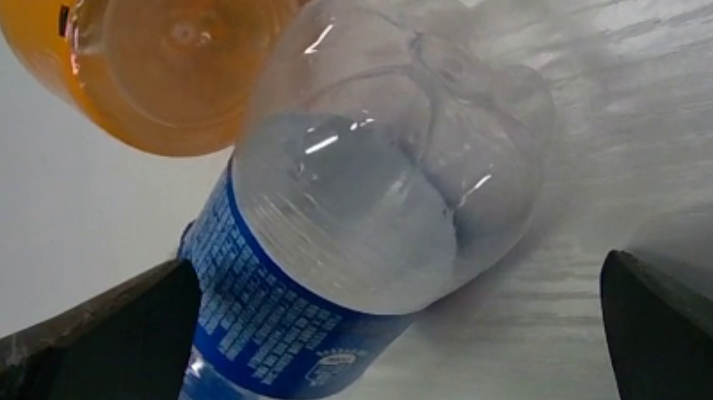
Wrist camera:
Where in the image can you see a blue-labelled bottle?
(x=349, y=235)
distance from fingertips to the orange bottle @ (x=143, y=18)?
Measured at the fingertips, my distance to the orange bottle @ (x=143, y=18) is 3.3 inches.
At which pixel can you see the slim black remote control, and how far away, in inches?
The camera can't see the slim black remote control from here.
